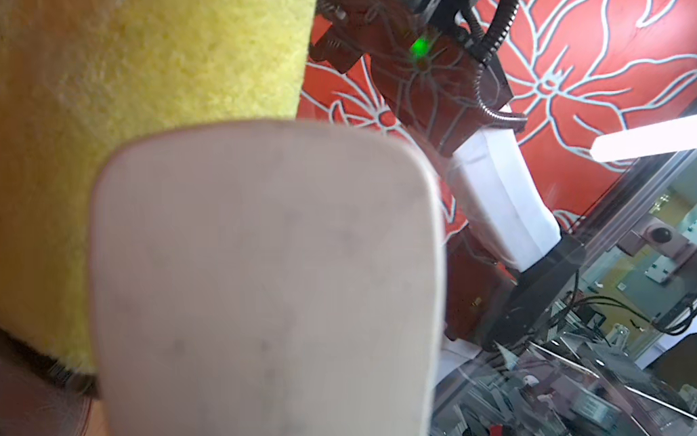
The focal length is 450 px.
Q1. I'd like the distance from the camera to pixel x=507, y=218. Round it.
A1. 37 cm

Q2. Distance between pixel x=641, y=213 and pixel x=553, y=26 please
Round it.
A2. 30 cm

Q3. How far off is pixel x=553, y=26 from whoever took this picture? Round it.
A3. 73 cm

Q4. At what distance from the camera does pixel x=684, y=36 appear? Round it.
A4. 75 cm

